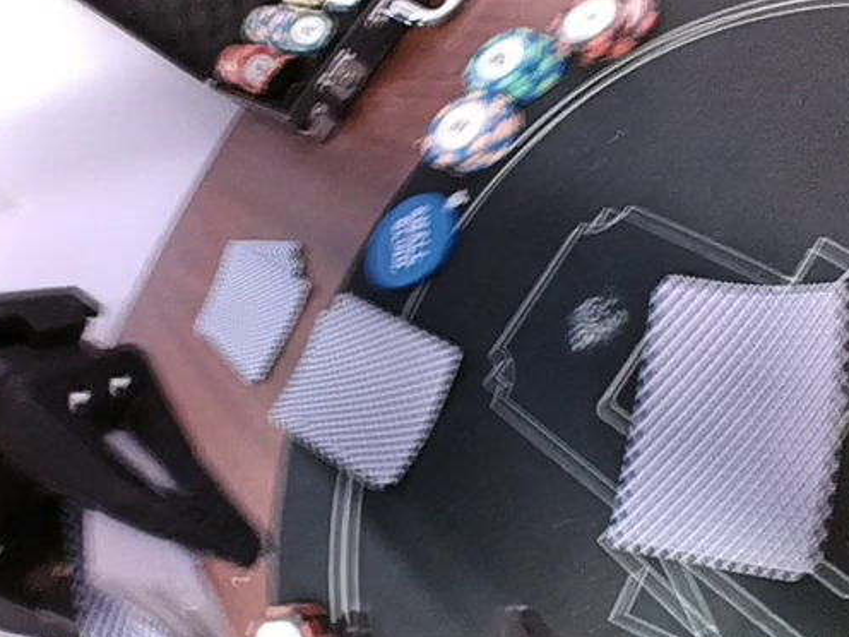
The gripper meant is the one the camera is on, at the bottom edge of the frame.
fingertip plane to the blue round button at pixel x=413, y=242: 7.8 inches.
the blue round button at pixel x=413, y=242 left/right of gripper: Left.
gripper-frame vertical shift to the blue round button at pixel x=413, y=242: Up: 0.6 inches.
